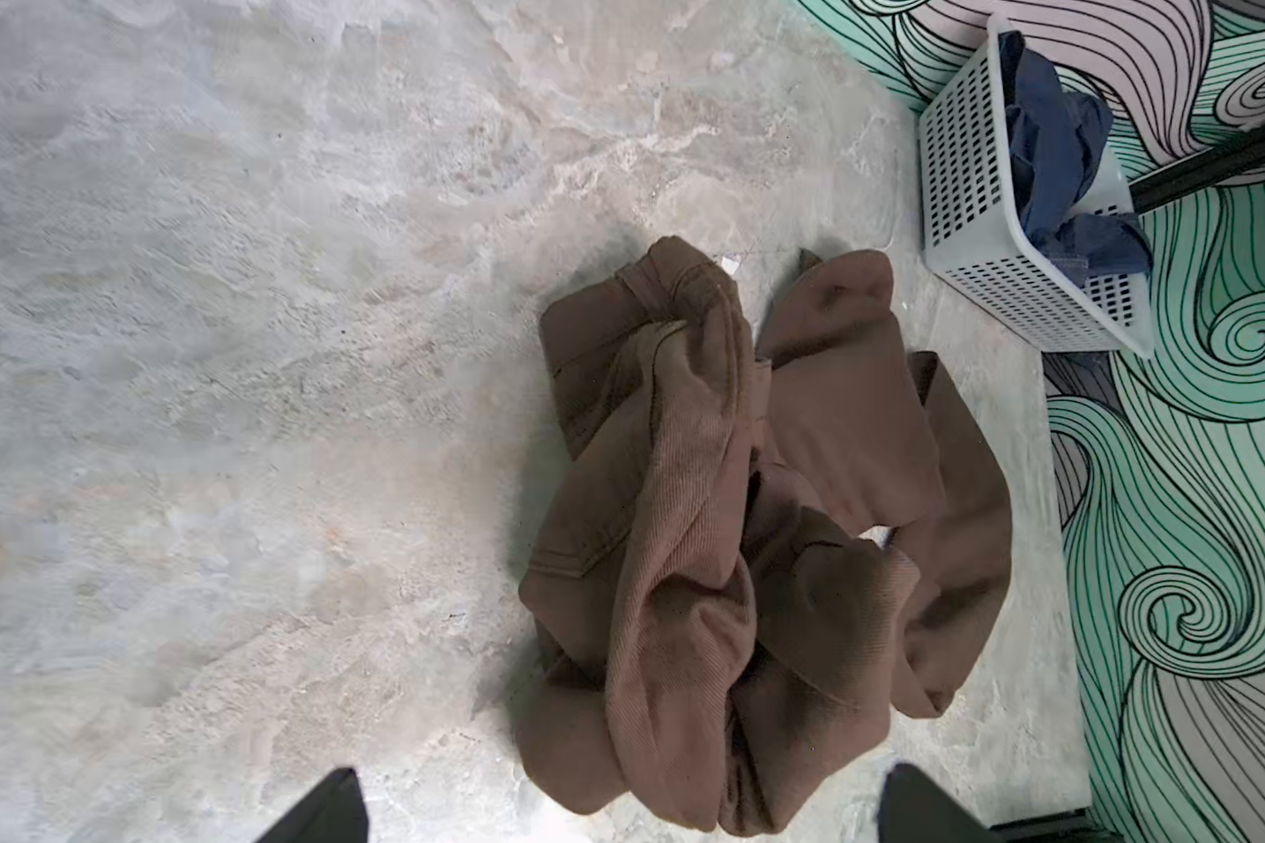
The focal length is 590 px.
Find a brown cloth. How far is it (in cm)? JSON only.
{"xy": [738, 631], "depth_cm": 23.9}
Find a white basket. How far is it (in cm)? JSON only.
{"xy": [979, 249], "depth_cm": 58.5}
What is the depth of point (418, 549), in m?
0.298
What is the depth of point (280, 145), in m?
0.294
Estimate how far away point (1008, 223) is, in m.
0.538
